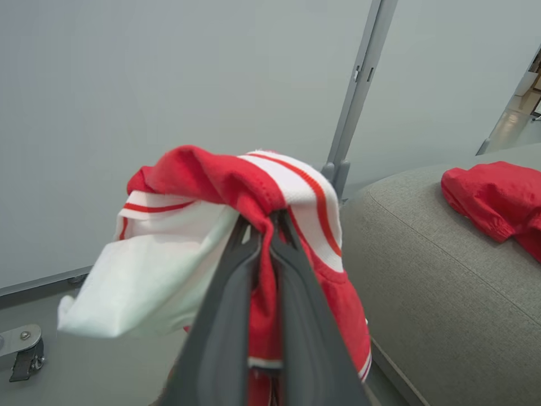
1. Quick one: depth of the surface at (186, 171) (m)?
0.103 m
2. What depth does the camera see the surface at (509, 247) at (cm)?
39.3 cm
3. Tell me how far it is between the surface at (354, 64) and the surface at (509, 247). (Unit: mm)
486 mm
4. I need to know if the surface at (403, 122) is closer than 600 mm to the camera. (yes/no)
no
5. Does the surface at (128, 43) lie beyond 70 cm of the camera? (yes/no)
no
